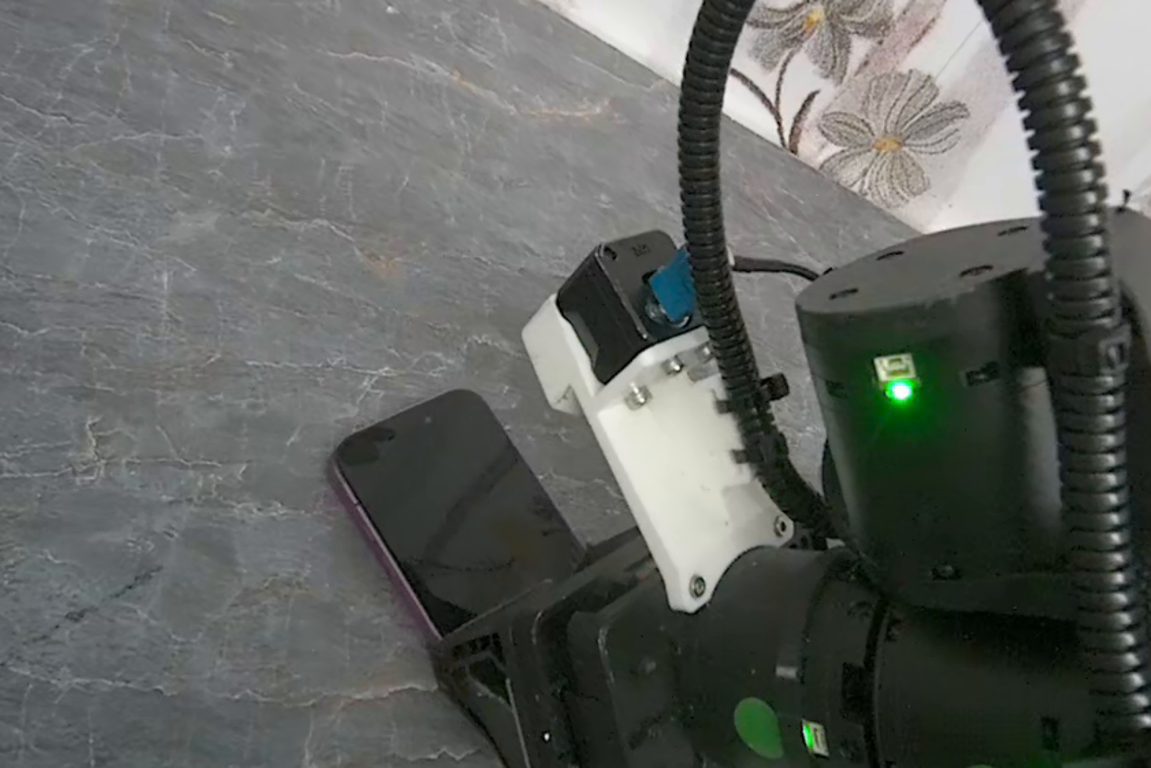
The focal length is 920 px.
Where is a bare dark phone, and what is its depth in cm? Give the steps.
Position in the image: (459, 515)
Endpoints: (380, 555), (525, 464)
Span in the image = sqrt((525 - 380)**2 + (555 - 464)**2) = 171 px
Actual span ~ 6.6 cm
Distance from the camera = focal length * actual span / span in the image = 920 * 6.6 / 171 = 35.5 cm
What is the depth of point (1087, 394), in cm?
14.9
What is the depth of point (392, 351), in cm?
37.9
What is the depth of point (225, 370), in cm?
33.6
